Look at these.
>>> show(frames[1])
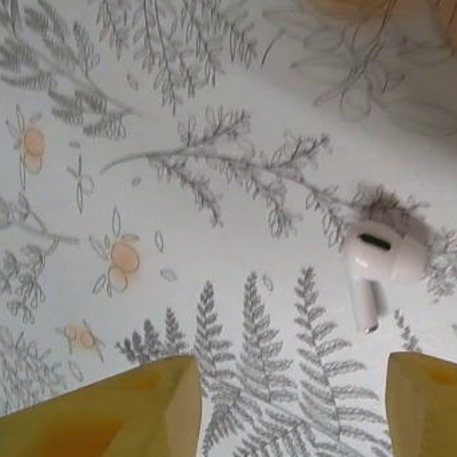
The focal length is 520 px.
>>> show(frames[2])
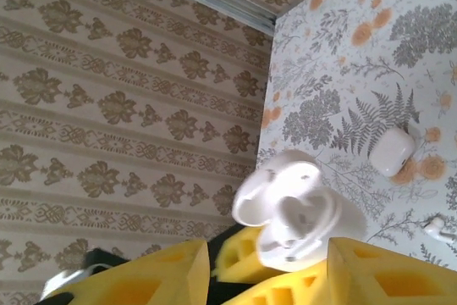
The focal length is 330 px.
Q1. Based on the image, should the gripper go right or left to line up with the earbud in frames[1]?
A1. right

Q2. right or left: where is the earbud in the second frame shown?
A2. right

